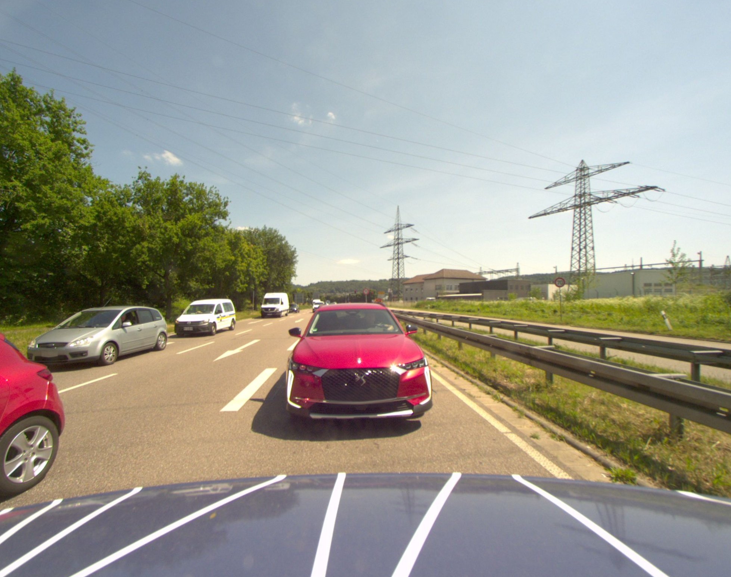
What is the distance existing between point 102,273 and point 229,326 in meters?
18.5

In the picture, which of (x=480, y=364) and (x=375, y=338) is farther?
(x=480, y=364)

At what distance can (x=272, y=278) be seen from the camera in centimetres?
6065

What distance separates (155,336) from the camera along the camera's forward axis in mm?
10748

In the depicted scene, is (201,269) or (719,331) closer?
(719,331)

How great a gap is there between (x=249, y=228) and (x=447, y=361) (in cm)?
5308

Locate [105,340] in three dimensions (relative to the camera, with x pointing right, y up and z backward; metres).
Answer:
(-6.88, -1.36, -8.40)

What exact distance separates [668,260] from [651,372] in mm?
27722

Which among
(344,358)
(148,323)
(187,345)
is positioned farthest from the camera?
(187,345)

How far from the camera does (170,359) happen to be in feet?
32.8

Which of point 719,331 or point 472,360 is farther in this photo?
point 719,331

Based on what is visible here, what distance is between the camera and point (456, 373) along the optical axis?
7221 millimetres

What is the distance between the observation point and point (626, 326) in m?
20.6

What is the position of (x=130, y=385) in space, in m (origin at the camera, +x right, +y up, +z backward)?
(-4.98, -2.05, -6.72)

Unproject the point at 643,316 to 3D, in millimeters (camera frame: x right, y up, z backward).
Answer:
(16399, -1726, -21437)

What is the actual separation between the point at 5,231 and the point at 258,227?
34.5 m

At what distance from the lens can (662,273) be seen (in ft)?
113

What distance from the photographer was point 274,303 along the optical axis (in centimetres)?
3515

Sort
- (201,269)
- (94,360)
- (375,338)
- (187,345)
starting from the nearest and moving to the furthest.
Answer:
(375,338) < (94,360) < (187,345) < (201,269)

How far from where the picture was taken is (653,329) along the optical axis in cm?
1849

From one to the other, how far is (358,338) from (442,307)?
2100 inches

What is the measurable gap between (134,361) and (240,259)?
2313 cm

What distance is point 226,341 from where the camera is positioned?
570 inches
